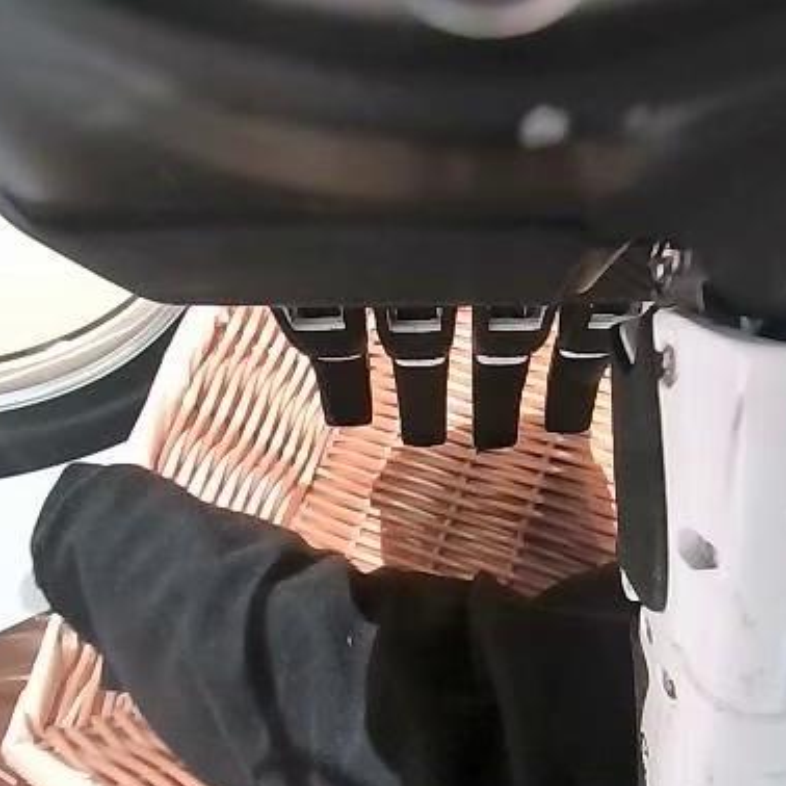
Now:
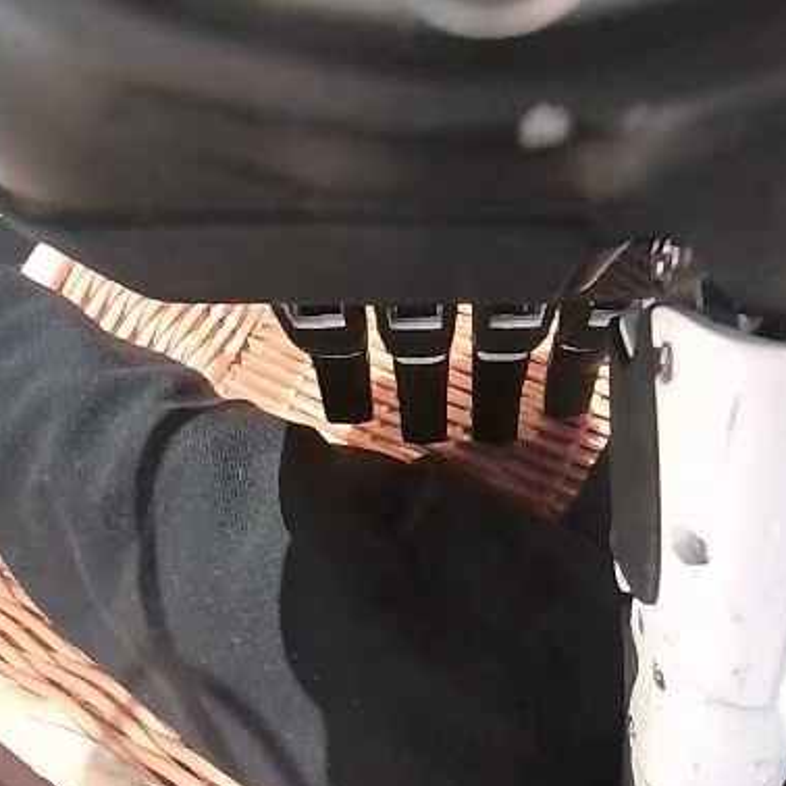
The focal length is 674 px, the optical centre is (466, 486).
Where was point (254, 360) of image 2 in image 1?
[324, 489]
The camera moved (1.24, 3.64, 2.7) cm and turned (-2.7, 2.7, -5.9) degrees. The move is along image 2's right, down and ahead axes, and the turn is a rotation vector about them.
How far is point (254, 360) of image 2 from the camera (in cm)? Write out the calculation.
In image 1: (324, 489)
Lens distortion: small
Corrected for the turn = (324, 489) rotated by (2.7, -2.7, 5.9) degrees = (292, 441)
Shift in y = 441 − 360 = 81 px
Pixels from centre = 441 − 486 = -45 px
Depth = (focal length × move down − pixels from centre × move ahead) ÷ shift = (674 × 3.64 − (-45) × 2.7) ÷ 81 = (2453.36 − (-121.5)) ÷ 81 = 2574.86 ÷ 81 = 31.8 cm
